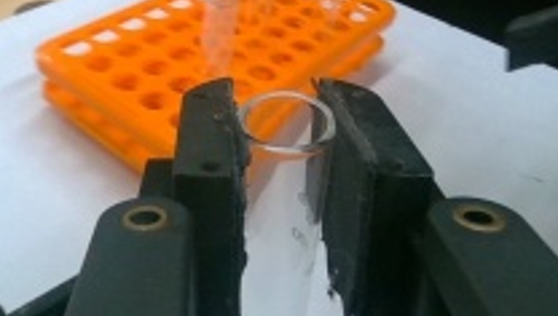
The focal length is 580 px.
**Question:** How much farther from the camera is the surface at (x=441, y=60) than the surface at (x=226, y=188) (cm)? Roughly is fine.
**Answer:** About 41 centimetres

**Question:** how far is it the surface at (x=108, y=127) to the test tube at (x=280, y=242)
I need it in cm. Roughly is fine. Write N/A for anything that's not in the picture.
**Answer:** About 25 centimetres

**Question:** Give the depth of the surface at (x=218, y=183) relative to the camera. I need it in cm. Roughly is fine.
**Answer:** About 8 centimetres

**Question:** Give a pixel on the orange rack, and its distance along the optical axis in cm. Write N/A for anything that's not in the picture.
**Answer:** (x=213, y=60), 29 centimetres

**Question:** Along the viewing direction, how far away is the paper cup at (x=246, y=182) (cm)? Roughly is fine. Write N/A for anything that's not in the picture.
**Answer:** N/A

